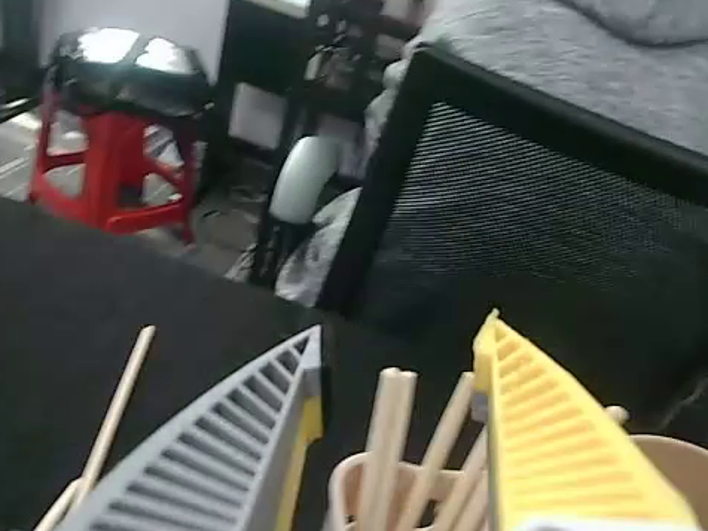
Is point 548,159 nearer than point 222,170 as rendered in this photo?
Yes

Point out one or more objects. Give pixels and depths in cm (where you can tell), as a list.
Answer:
- black mesh chair (580, 246)
- red stool (121, 156)
- loose chopstick (112, 415): 39.3 cm

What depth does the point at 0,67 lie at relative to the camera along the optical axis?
2150 millimetres

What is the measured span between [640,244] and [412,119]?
0.768 feet

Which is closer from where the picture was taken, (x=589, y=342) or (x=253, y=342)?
(x=253, y=342)

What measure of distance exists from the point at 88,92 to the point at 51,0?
2.911ft

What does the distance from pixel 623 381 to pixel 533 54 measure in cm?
36.2

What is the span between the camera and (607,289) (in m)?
0.634

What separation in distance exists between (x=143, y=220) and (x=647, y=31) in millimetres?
1302

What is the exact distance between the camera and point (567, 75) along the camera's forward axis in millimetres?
657

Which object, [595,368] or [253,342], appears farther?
[595,368]

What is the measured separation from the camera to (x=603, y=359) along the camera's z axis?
0.708m

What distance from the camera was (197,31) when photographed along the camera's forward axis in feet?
6.787

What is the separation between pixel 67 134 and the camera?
1828 mm

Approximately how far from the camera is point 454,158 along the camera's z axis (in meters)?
0.547

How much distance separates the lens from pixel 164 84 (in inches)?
59.05

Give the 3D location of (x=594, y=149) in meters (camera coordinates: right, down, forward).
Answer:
(0.178, -0.086, 0.491)

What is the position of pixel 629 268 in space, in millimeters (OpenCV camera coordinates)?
(251, 3, 610)
